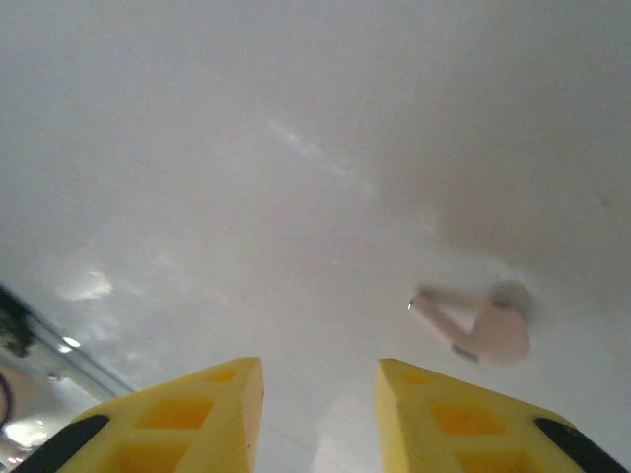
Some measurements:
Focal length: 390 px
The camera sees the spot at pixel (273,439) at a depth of 0.211m.
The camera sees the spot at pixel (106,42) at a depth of 0.122m.
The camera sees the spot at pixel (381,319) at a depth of 0.130m.
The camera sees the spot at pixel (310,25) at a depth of 0.092m.
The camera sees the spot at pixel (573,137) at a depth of 0.080m.
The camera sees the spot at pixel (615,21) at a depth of 0.069m.
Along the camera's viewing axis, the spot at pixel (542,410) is 0.066m out.
